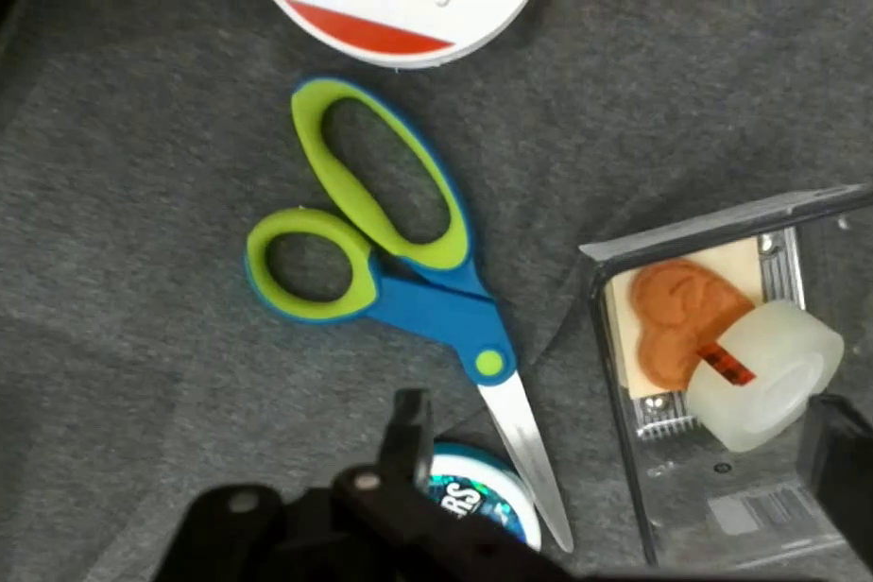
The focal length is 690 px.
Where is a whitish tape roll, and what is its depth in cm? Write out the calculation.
Location: (769, 373)
Endpoints: (710, 433), (812, 317)
Apparent span = √((812 - 710)² + (433 - 317)²) = 154 px
True span ≈ 5.3 cm
Distance = focal length × true span / apparent span = 690 × 5.3 / 154 = 23.7 cm
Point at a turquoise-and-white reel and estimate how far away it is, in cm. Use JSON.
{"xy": [485, 495], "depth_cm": 27.0}
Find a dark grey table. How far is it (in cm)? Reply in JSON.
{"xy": [144, 322], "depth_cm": 26.6}
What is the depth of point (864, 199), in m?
0.19
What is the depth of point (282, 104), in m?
0.24
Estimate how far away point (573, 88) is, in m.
0.24
